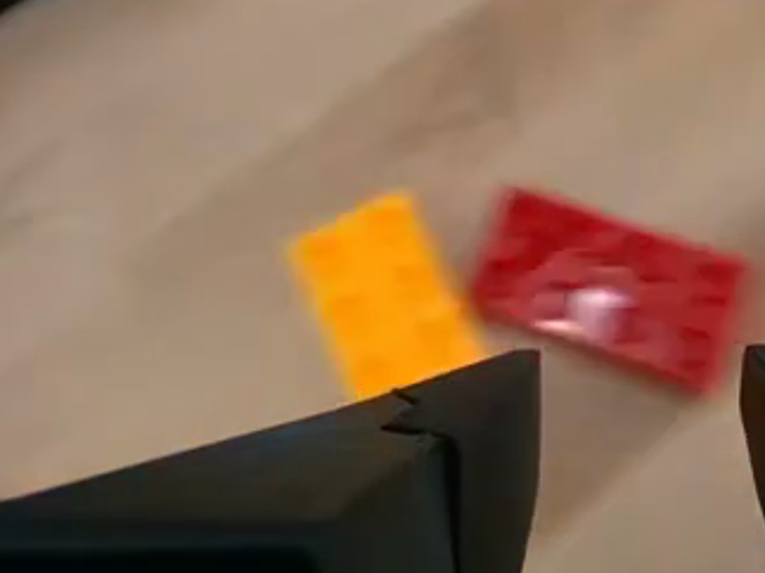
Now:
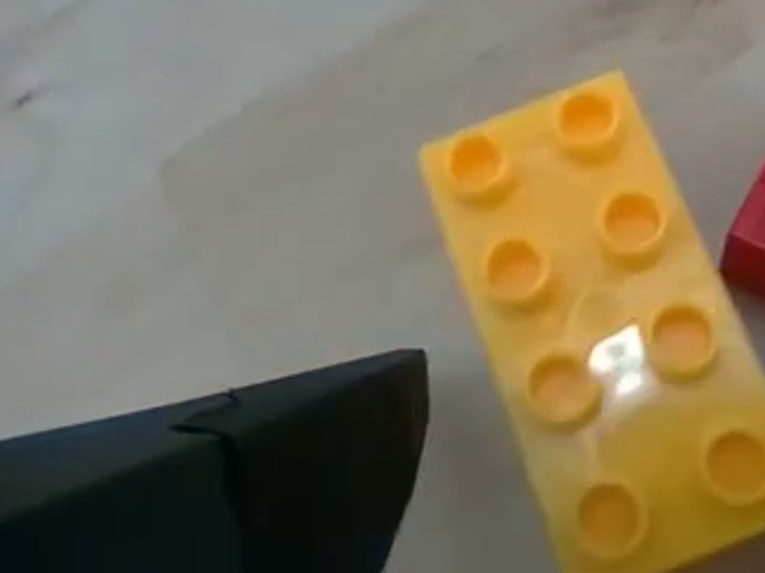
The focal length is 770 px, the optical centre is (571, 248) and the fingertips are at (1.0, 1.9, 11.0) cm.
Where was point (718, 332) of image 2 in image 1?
[453, 336]
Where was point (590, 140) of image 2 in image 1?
[388, 234]
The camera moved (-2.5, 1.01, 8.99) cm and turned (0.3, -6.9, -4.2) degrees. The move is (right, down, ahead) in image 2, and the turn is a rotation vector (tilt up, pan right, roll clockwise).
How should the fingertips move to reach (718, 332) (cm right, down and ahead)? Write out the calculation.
In image 1: (453, 336)
Lens distortion: small
Corrected for the turn = (453, 336) rotated by (-0.3, 6.9, 4.2) degrees = (540, 334)
Parallax in x = 540 − 718 = -178 px
Pixels from centre = 540 − 571 = -31 px
Depth = (focal length × move right − pixels from centre × move ahead) / parallax = (770 × (-2.5) − (-31) × 8.99) / (-178) = (-1925 − (-278.69)) / (-178) = -1646.31 / (-178) = 9.2 cm
Right of the camera = (x − centre x) × depth / focal length = (718 − 571) × 9.2 / 770 = 1.8 cm
Down from the camera = (y − centre y) × depth / focal length = (332 − 248) × 9.2 / 770 = 1.0 cm
From the fingertips = (right, down, depth) − fingertips = (1.8, 1.0, 9.2) − (1.0, 1.9, 11.0) = (0.8, -0.9, -1.8) cm
Between the fingers? maybe
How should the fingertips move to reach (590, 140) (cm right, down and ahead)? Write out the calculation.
In image 1: (388, 234)
Lens distortion: small
Corrected for the turn = (388, 234) rotated by (-0.3, 6.9, 4.2) degrees = (485, 229)
Parallax in x = 485 − 590 = -105 px
Pixels from centre = 485 − 571 = -86 px
Depth = (focal length × move right − pixels from centre × move ahead) / parallax = (770 × (-2.5) − (-86) × 8.99) / (-105) = (-1925 − (-773.14)) / (-105) = -1151.86 / (-105) = 11.0 cm
Right of the camera = (x − centre x) × depth / focal length = (590 − 571) × 11.0 / 770 = 0.3 cm
Down from the camera = (y − centre y) × depth / focal length = (140 − 248) × 11.0 / 770 = -1.5 cm
From the fingertips = (right, down, depth) − fingertips = (0.3, -1.5, 11.0) − (1.0, 1.9, 11.0) = (-0.7, -3.4, 0.0) cm
Between the fingers? no
